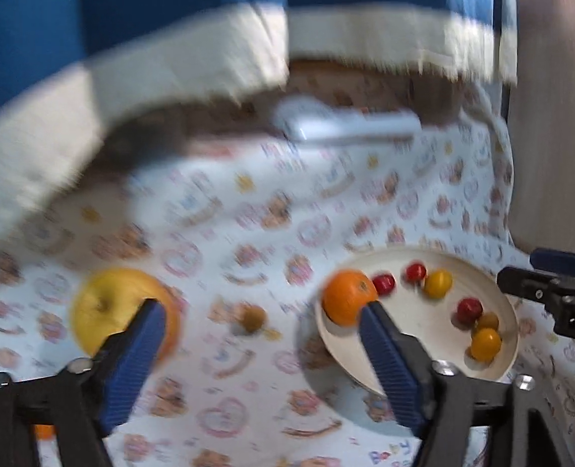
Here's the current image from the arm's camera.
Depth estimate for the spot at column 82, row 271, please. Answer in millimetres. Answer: The depth of the spot at column 82, row 271 is 232 mm.
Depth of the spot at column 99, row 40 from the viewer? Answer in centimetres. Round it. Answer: Relative to the camera, the spot at column 99, row 40 sits at a depth of 13 cm.
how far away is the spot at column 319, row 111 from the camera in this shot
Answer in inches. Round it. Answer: From the lens, the spot at column 319, row 111 is about 14 in away.
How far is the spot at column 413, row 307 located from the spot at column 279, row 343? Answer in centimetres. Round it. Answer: A string stretched from the spot at column 413, row 307 to the spot at column 279, row 343 would measure 14 cm.
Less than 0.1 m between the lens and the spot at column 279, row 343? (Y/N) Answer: N
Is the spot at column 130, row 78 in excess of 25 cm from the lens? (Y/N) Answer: N
